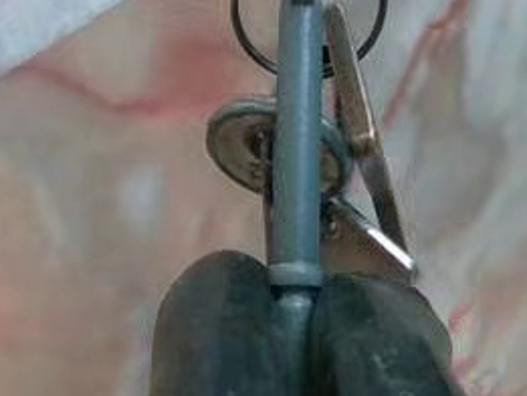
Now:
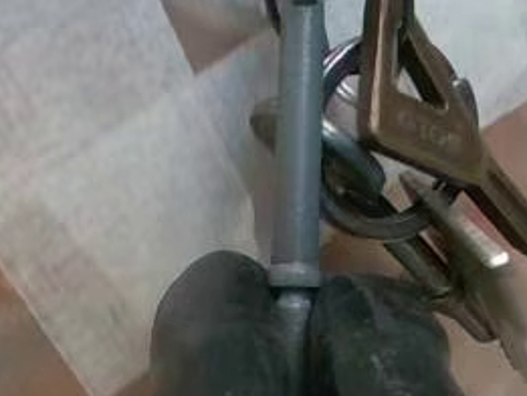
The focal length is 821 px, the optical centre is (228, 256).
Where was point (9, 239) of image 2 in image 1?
out of view
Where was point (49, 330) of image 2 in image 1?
out of view
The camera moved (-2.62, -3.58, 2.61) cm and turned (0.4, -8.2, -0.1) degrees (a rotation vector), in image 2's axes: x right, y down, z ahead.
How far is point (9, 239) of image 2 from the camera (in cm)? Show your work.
Same point in image 1: out of view, so can't triangulate
Depth by eye ≈ 9.8 cm
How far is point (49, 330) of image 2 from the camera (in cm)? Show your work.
Same point in image 1: out of view, so can't triangulate
Depth by eye ≈ 10.4 cm
